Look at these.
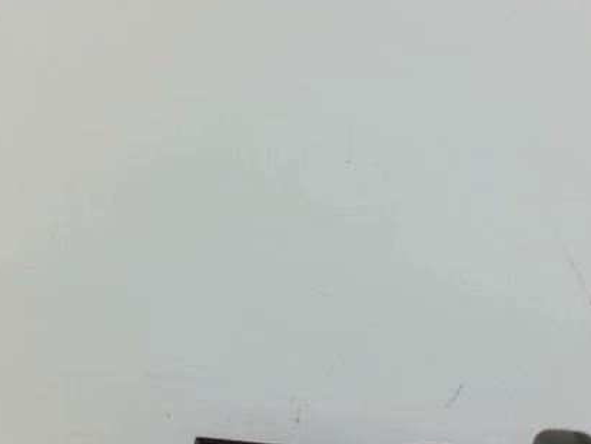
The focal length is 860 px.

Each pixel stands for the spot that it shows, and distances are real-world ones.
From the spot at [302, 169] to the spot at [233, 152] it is 56mm.
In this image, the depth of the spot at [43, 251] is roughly 627mm.
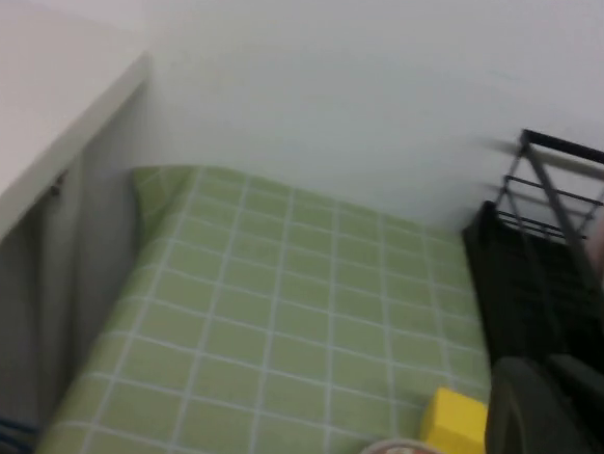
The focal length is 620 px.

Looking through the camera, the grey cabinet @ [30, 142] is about 518mm away.
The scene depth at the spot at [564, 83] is 649mm.
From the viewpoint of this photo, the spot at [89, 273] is 861mm away.
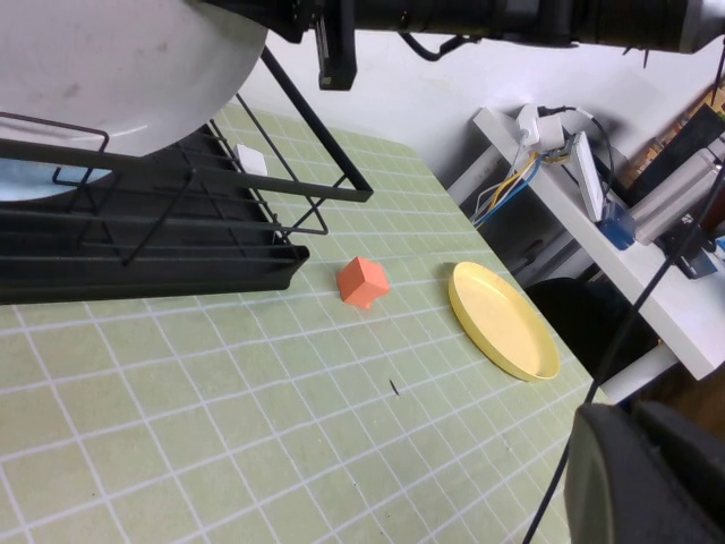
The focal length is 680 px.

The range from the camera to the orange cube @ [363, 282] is 702mm.
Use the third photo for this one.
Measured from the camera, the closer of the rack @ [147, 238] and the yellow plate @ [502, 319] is the rack.
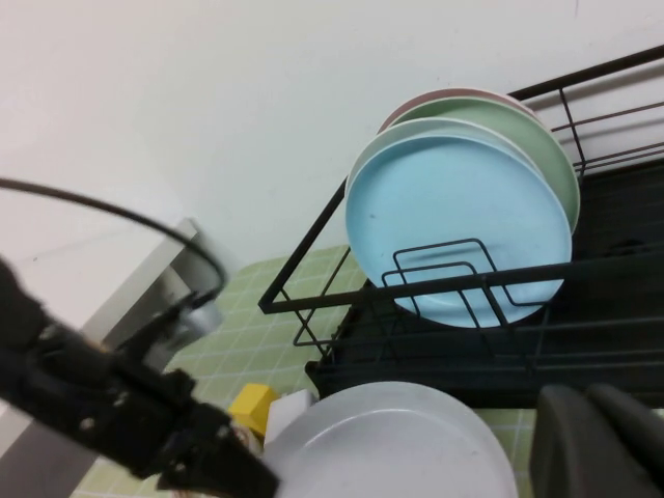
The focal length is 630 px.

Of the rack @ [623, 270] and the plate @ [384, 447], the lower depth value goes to the rack.
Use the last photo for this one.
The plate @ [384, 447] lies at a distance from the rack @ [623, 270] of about 223mm.
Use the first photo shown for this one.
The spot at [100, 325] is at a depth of 655mm.
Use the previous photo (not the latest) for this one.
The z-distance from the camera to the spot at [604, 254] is 1226mm.
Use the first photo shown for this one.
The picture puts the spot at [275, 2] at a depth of 624mm.
